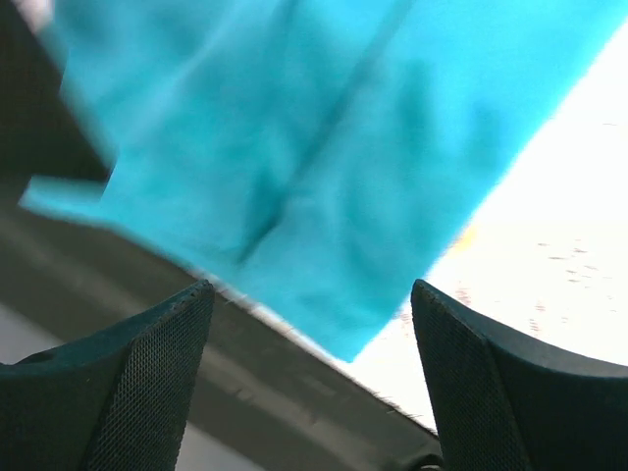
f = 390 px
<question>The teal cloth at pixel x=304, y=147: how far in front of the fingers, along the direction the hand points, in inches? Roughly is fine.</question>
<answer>3 in</answer>
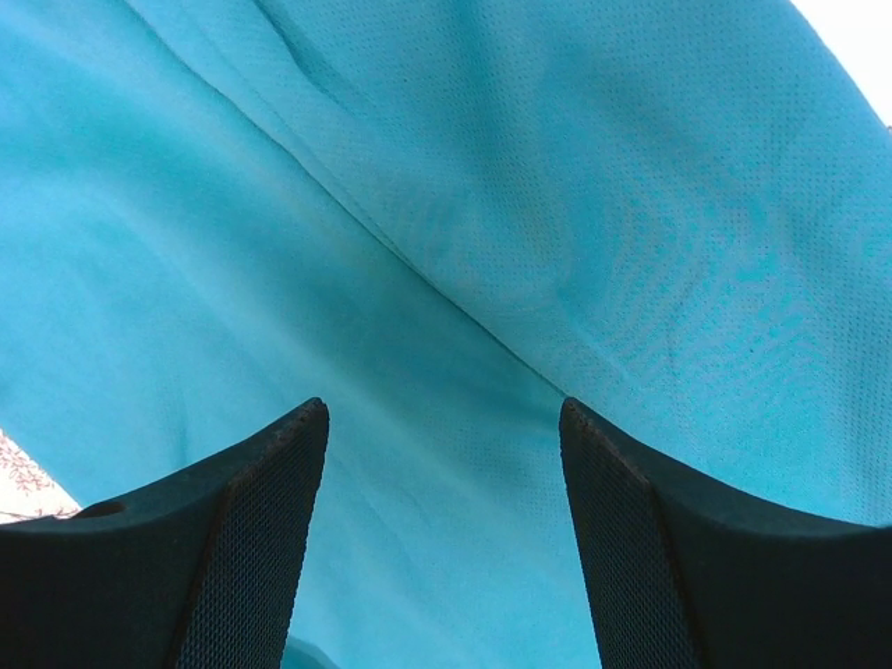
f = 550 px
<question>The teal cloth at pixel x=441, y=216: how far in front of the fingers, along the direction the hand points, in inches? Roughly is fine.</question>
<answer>2 in</answer>
